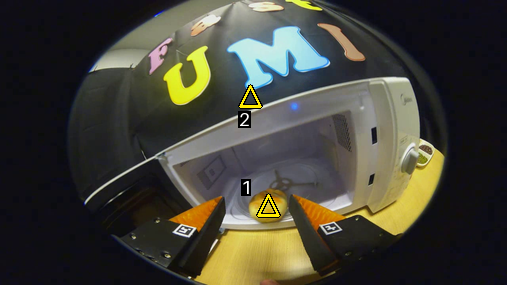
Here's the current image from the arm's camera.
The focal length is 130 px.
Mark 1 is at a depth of 16.3 centimetres.
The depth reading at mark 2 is 45.7 centimetres.
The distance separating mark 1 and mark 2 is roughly 43.4 centimetres.
